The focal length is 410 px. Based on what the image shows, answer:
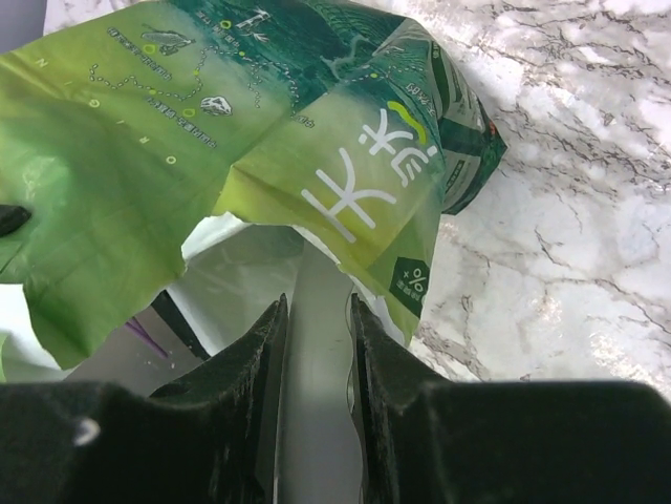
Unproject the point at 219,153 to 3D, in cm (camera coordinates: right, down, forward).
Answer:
(-4.6, -3.9, 16.1)

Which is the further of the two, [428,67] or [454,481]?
[428,67]

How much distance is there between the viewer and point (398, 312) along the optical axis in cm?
14.3

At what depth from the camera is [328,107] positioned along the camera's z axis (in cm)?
15.7

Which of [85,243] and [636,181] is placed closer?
[85,243]

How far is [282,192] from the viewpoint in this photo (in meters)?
0.131

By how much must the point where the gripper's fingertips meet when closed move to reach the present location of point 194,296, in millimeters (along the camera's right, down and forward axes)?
(-48, -4, 6)

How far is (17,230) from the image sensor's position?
0.426 ft

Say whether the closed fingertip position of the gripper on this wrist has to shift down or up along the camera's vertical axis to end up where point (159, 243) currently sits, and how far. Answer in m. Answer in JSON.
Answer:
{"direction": "up", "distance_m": 0.023}

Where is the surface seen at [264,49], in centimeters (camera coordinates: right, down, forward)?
(-3.6, -10.1, 20.3)

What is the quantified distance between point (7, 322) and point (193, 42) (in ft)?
0.488

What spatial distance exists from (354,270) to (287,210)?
1.10 inches

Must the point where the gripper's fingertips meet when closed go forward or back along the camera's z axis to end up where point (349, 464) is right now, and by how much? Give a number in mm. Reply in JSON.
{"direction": "back", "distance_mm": 49}

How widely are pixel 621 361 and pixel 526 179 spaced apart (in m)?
0.136

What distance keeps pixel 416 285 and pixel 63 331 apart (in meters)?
0.114

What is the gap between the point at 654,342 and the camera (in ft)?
0.845

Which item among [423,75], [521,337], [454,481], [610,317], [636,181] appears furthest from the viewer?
[521,337]

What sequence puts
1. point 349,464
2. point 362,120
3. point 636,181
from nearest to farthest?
point 349,464 < point 362,120 < point 636,181

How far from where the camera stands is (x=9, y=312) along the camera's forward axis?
109mm

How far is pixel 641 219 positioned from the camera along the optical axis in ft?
0.816

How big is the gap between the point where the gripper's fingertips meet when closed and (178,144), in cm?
8.4

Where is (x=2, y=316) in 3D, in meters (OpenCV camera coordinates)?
(-0.090, 0.017, 0.109)

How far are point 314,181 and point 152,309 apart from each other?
1.519 ft

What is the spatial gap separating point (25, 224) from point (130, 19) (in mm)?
115

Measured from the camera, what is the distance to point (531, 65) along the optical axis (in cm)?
26.1

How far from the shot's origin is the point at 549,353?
0.292m

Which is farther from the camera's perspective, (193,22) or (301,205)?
(193,22)
